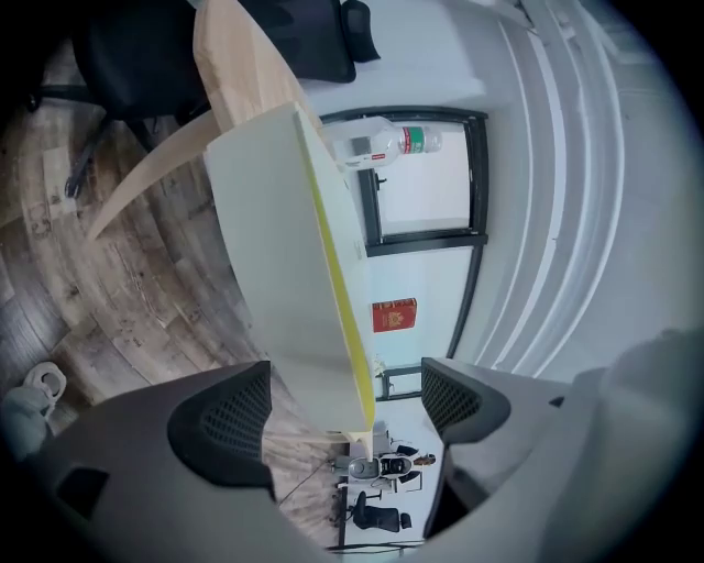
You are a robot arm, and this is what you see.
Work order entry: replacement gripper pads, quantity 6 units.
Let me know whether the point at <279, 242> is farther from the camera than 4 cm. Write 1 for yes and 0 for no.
1
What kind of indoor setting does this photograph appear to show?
The photograph appears to show an office or workroom with wood-patterned flooring and pale walls.
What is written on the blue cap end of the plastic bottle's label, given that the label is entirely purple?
The bottle's label is not purple; it is mainly green and red, and no blue cap is plain to see.
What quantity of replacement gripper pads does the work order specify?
The work order specifies 6 units of replacement gripper pads.
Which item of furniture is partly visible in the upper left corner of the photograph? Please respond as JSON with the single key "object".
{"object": "black office chair"}
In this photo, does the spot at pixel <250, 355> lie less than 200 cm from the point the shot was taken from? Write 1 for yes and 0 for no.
1
